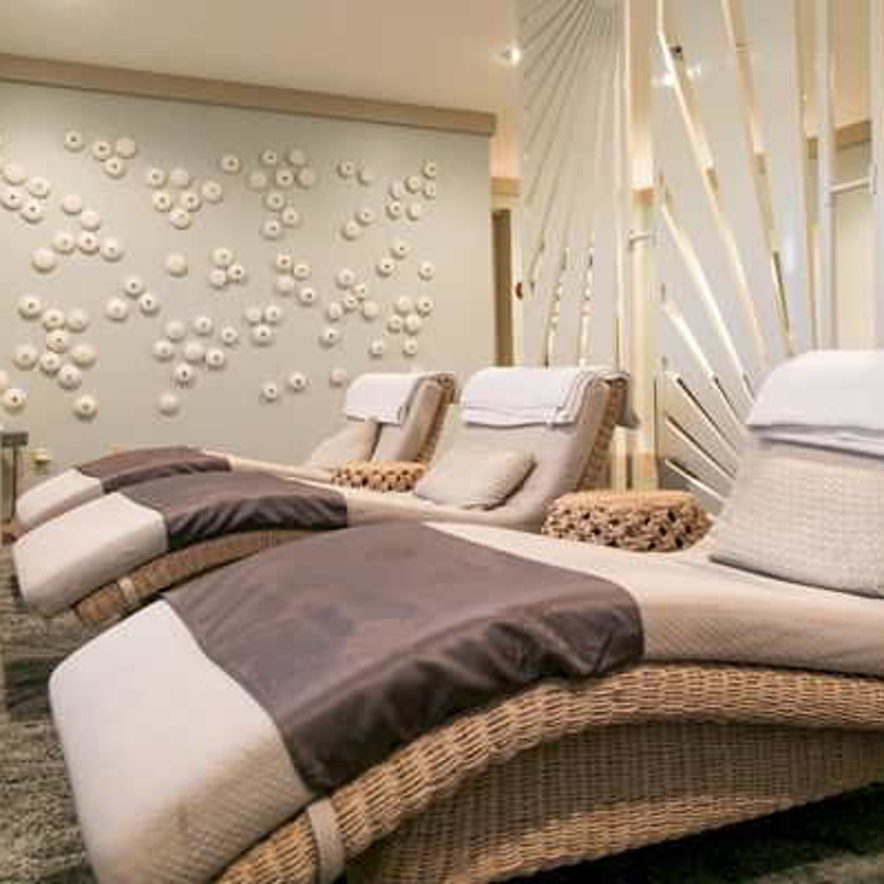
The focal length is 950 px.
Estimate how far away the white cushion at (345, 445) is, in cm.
424.2
